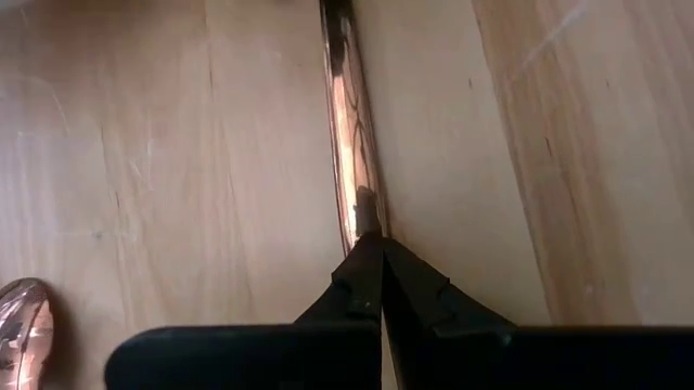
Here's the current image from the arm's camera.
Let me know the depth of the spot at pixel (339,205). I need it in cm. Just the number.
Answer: 10.3
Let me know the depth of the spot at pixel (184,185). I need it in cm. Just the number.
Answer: 11.1
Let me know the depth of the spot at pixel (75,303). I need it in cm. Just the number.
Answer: 11.2
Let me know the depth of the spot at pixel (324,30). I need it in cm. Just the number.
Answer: 10.7
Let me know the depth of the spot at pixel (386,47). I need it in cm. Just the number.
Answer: 10.6
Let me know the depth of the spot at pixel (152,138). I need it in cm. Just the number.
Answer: 11.3
